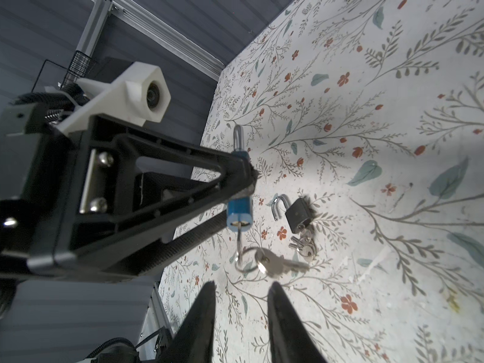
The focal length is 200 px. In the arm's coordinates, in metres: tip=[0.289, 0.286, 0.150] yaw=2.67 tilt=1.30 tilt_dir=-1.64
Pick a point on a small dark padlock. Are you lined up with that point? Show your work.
Small dark padlock: pixel (298, 213)
Spot straight below the gripper: (381, 308)
Gap right in the picture ~ -0.051 m
Gap up in the picture ~ 0.094 m
Picture right, in the arm's axes = (cos(yaw), sin(yaw)) = (cos(2.67), sin(2.67)) = (-0.891, 0.454)
Picture up, in the arm's axes = (-sin(yaw), cos(yaw)) = (-0.454, -0.891)
Move = gap right * picture right + gap up * picture up = -0.051 * (-0.891, 0.454) + 0.094 * (-0.454, -0.891) = (0.003, -0.107) m
Target = tip + move = (0.289, 0.286) + (0.003, -0.107) = (0.292, 0.179) m
Length of the move = sqrt(0.003**2 + (-0.107)**2) = 0.107 m
Lined up (within 0.02 m)? 0.107 >= 0.02, so no
